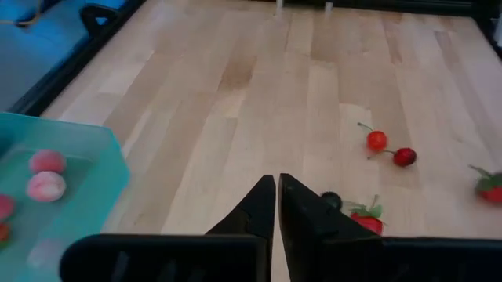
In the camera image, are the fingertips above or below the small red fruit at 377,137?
Below.
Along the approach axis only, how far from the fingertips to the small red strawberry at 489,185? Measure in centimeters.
14.9 cm.
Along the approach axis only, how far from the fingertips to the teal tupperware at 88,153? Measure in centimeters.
19.3 cm.
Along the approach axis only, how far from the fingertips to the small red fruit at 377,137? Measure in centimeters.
20.8 cm.
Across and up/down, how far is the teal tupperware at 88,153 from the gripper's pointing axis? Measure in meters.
0.216 m left, 0.063 m down.
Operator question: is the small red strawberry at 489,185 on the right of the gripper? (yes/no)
Yes.
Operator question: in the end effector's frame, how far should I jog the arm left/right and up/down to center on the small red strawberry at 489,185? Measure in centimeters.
24.9 cm right, 8.1 cm down.
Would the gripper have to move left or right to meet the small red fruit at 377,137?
Right.
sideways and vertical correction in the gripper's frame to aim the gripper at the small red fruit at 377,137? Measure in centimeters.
14.7 cm right, 4.6 cm down.
